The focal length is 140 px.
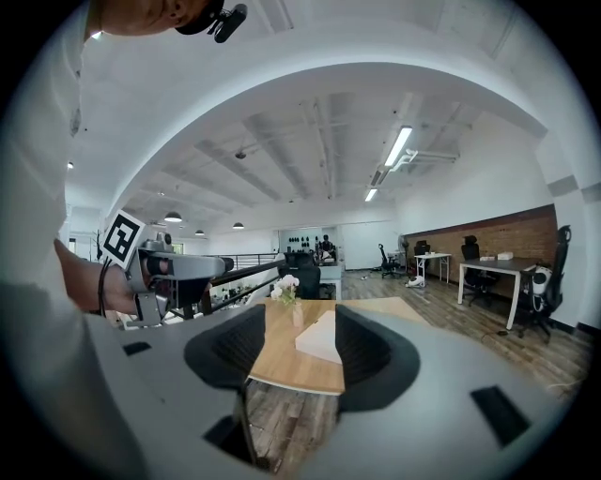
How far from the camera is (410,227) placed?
435.0 cm

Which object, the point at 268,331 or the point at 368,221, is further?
the point at 368,221

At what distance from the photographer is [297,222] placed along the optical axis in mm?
5989

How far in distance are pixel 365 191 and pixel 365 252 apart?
260.3 cm

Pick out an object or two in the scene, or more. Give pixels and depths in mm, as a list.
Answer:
- box [317, 338]: 513 mm

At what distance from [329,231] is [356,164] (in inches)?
121.16

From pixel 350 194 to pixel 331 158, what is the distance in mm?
3025

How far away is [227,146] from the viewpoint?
9.404ft

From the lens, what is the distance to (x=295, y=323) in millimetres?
718

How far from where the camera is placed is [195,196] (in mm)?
4850

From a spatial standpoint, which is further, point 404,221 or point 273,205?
point 273,205

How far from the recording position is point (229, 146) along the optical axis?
2.865 meters

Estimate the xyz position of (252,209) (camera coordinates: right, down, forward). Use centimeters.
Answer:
(-221.5, -126.1, 621.2)

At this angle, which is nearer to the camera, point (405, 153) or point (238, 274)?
point (238, 274)

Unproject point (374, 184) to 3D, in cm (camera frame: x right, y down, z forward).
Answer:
(202.0, -145.8, 351.0)

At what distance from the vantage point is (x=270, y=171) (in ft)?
13.732

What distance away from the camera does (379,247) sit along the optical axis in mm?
4489

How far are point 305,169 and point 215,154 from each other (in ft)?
8.494
